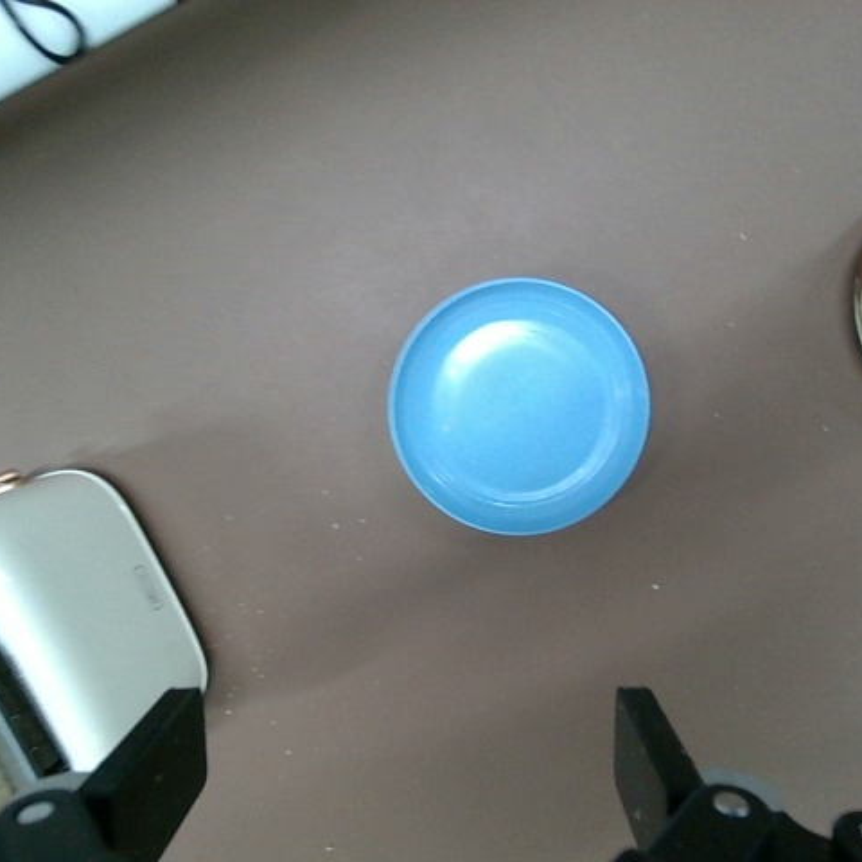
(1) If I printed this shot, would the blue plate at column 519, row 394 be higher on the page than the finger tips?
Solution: Yes.
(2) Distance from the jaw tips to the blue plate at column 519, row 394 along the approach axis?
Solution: The along-axis distance from the fingertips to the blue plate at column 519, row 394 works out to 38.9 cm.
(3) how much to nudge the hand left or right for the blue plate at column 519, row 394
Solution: Relative to the jaws, the side-to-side position of the blue plate at column 519, row 394 is 5.9 cm to the right.
